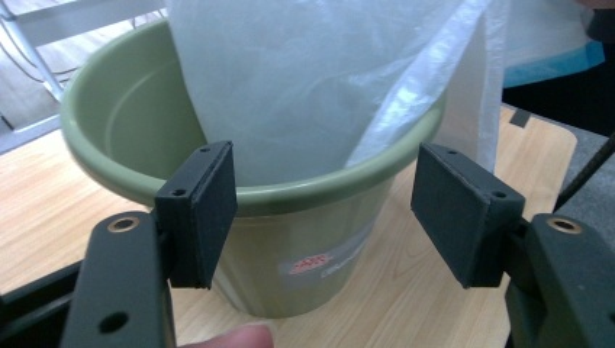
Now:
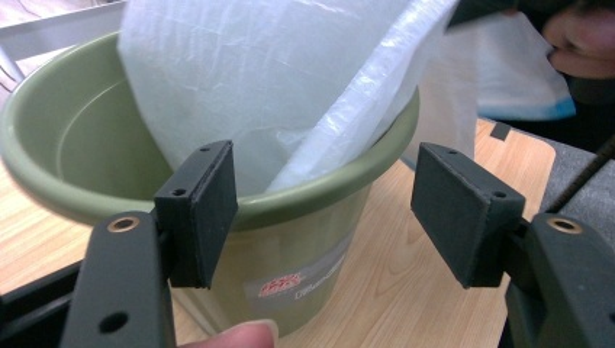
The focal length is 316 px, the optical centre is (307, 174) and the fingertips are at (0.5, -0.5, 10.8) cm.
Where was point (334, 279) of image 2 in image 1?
[356, 260]
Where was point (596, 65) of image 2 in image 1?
out of view
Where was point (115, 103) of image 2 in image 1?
[165, 83]
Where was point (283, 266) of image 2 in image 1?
[313, 246]
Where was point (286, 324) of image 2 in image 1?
[311, 300]
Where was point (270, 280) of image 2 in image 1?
[302, 259]
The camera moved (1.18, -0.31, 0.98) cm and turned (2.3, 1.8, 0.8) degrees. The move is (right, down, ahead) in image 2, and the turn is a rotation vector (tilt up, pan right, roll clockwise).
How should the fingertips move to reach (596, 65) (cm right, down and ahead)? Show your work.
Same point in image 1: out of view, so can't triangulate
Depth by eye ≈ 16.4 cm
Right of the camera ≈ 15.2 cm
Down from the camera ≈ -5.7 cm
Offset = (right, down, depth) - fingertips = (15.2, -5.7, 16.4) - (0.5, -0.5, 10.8) = (14.7, -5.2, 5.6) cm
Is that point where the fingertips would close? no
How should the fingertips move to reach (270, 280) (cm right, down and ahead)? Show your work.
Same point in image 1: (302, 259)
Lens distortion: small
With the camera's turn undone = (302, 259) rotated by (-2.3, -1.8, -0.8) degrees = (293, 273)
Shift in x = 293 - 270 = 23 px
Pixels from centre = 293 - 307 = -14 px
Depth = (focal length · move right - pixels from centre · move ahead) / shift = (316 · 1.18 - (-14) · 0.98) / 23 = (372.88 - (-13.72)) / 23 = 386.6 / 23 = 16.8 cm
Right of the camera = (x - centre x) · depth / focal length = (270 - 307) · 16.8 / 316 = -2.0 cm
Down from the camera = (y - centre y) · depth / focal length = (280 - 174) · 16.8 / 316 = 5.6 cm
Offset = (right, down, depth) - fingertips = (-2.0, 5.6, 16.8) - (0.5, -0.5, 10.8) = (-2.5, 6.1, 6.0) cm
Is that point where the fingertips would close? no
